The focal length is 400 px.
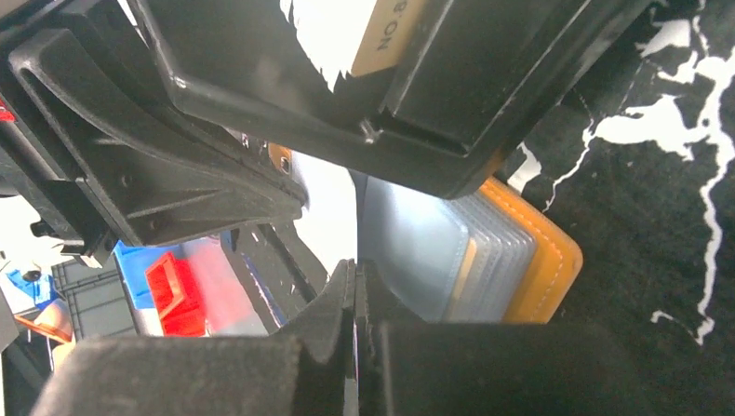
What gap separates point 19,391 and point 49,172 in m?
2.951

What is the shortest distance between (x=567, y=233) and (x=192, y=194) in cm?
15.8

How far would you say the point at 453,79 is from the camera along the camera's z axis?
72 millimetres

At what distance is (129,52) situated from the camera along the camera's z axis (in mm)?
165

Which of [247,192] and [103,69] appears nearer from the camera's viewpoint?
[103,69]

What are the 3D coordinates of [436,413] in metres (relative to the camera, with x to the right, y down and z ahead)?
(0.005, 0.015, 0.029)

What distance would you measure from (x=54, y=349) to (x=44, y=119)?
282.0 cm

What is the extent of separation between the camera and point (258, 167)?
194 millimetres

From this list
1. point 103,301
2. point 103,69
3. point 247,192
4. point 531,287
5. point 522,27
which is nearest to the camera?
point 522,27

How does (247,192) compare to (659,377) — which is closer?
(659,377)

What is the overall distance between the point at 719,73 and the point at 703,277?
40 millimetres

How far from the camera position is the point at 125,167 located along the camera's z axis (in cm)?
17.4

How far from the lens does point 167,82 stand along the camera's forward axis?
0.079 metres

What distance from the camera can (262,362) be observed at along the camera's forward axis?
3.1 cm

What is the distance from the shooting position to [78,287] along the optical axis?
7.760 feet

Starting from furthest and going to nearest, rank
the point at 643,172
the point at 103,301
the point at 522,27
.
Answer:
the point at 103,301 → the point at 643,172 → the point at 522,27

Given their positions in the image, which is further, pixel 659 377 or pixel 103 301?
pixel 103 301

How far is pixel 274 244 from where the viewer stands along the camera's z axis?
13.07 inches

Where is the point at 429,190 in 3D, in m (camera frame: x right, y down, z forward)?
(0.014, -0.004, 0.090)

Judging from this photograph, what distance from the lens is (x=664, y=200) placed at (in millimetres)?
85

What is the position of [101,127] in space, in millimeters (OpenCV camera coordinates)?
(-98, -30, 147)

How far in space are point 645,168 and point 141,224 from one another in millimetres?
198

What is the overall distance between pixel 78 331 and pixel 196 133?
2734mm
